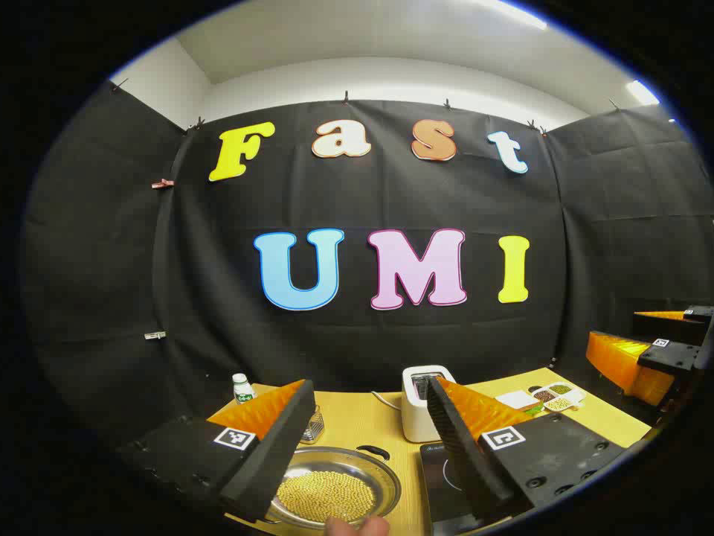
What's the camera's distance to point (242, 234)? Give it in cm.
84.0cm
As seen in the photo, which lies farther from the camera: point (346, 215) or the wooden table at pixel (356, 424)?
point (346, 215)
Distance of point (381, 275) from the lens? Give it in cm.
84.4cm
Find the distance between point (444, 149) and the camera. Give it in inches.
33.0in
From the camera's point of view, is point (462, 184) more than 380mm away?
yes
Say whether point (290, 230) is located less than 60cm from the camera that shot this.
no
